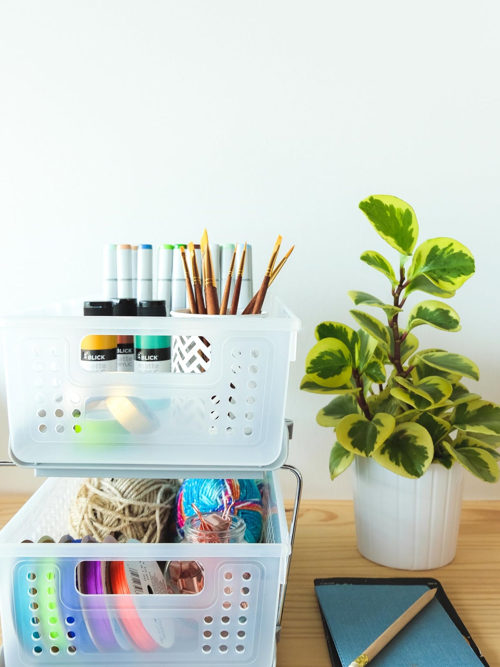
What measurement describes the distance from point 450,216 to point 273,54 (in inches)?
14.2

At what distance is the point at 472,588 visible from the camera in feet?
2.38

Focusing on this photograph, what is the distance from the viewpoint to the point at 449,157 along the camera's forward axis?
930mm

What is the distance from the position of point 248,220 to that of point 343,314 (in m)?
0.21

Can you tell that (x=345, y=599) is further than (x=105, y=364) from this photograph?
Yes

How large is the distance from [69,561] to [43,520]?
6.3 inches

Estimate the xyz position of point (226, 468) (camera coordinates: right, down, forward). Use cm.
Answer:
(-2, 12, 55)

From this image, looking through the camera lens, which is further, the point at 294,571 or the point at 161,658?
the point at 294,571

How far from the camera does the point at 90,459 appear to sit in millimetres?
549

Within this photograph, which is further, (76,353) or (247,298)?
(247,298)

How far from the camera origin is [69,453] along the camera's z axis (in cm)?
55

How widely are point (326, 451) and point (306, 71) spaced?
1.92 ft

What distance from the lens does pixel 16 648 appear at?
20.8 inches

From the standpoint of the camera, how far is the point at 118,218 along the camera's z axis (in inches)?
36.2

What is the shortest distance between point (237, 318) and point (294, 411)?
1.51 ft

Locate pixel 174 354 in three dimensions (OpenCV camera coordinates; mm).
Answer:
(-75, 21, 598)

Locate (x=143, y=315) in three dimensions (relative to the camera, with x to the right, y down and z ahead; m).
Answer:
(-0.11, -0.02, 0.62)

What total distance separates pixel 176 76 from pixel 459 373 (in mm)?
586

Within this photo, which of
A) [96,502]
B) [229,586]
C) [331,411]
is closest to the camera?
[229,586]

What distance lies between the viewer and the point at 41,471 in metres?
0.55

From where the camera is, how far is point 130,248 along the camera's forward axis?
69 centimetres

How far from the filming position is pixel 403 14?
90cm

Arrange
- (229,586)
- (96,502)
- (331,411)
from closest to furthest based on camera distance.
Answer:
(229,586) → (96,502) → (331,411)
